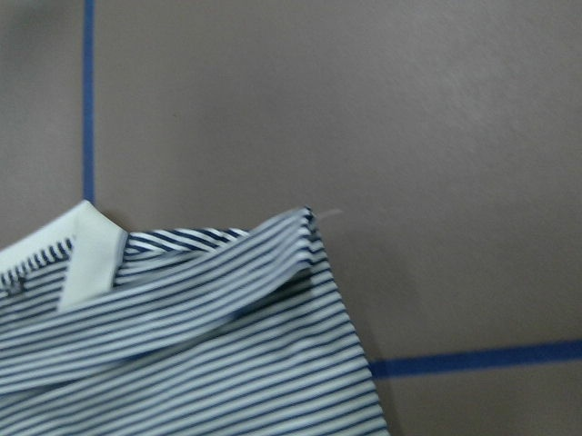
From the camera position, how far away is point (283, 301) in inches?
9.47

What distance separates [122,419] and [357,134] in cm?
22.4

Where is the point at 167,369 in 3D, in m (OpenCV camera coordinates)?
(-0.074, 0.091, 0.250)

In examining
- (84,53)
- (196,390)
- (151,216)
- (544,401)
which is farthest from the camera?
(84,53)

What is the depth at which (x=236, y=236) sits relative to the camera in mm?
261

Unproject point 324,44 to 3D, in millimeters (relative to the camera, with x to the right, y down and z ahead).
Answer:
(21, -115, 279)

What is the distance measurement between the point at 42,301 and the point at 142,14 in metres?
0.227

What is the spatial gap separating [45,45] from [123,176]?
149 mm

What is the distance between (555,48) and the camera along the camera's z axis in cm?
23.8

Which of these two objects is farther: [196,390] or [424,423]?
[196,390]

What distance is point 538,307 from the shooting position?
215 mm

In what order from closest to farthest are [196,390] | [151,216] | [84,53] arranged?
[196,390] < [151,216] < [84,53]

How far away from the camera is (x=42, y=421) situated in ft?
0.879

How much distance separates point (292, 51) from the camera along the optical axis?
0.284 m

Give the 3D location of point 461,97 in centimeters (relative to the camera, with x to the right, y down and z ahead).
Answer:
(10.0, -7.0, 24.7)

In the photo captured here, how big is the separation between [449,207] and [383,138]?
57mm

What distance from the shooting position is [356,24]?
0.275 m

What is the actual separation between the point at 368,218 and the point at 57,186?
233mm

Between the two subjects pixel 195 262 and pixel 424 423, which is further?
pixel 195 262

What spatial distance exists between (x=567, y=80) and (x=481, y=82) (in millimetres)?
45

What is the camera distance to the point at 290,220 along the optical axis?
0.245 m

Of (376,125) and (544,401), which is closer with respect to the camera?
(544,401)

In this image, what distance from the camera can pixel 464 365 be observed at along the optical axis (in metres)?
0.219
